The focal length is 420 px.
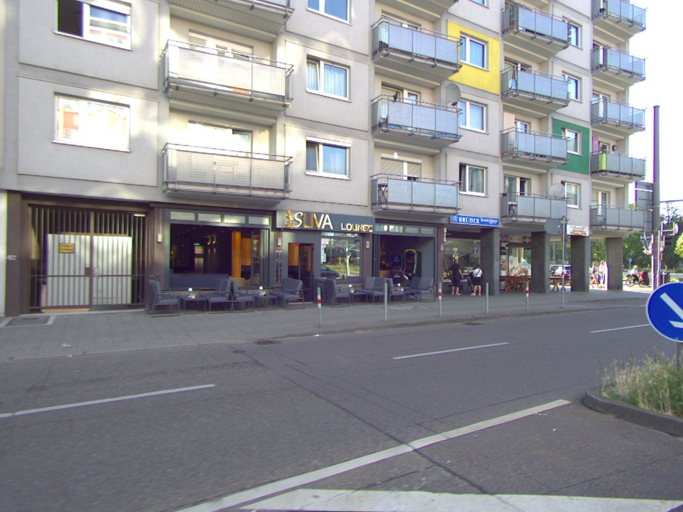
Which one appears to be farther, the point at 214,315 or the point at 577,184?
the point at 577,184

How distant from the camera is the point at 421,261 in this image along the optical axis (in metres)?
18.8

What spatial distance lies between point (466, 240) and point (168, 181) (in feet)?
56.9

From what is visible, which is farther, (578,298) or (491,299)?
(578,298)

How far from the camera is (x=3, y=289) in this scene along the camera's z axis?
34.9 ft

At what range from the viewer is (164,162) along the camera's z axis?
41.2 feet

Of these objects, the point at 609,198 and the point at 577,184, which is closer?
the point at 577,184

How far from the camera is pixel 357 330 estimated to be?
9.97 meters

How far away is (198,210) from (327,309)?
16.6ft

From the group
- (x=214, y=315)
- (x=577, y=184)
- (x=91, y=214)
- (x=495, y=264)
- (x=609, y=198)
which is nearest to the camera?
(x=214, y=315)

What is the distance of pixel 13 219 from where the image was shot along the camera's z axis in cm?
1074

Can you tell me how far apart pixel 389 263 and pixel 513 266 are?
29.7 ft

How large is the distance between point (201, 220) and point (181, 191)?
3.82 feet

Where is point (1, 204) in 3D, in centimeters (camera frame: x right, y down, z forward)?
(-876, -127, 1064)

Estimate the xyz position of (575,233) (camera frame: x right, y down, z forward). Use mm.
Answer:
(13240, -1234, 24063)

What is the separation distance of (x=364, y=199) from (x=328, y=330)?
24.1ft

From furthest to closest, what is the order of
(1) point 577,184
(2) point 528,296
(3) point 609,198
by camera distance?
(3) point 609,198
(1) point 577,184
(2) point 528,296

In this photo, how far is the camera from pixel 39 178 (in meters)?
10.9

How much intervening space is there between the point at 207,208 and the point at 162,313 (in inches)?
145

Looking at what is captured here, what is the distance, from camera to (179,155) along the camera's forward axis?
11950 millimetres

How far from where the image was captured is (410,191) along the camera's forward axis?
16.2 m

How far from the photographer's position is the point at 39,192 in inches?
444

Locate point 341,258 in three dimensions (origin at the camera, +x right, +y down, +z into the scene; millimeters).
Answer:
(11, 103, 18336)
